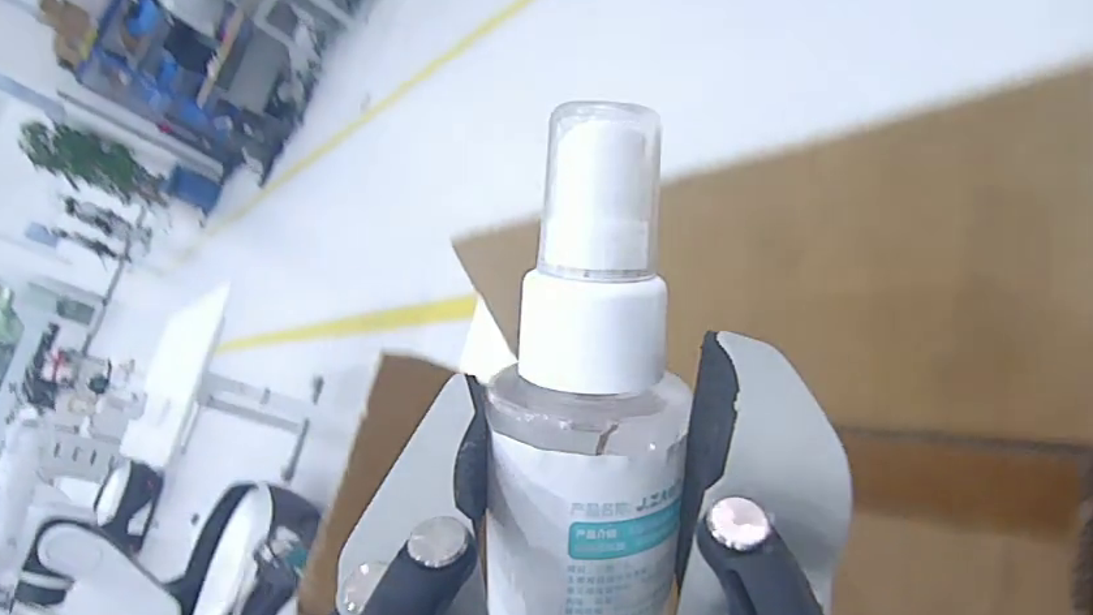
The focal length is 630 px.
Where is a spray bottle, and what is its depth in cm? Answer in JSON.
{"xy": [586, 421], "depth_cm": 10.8}
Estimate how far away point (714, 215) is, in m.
0.232
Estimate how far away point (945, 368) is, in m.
0.213
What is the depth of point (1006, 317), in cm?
18.8
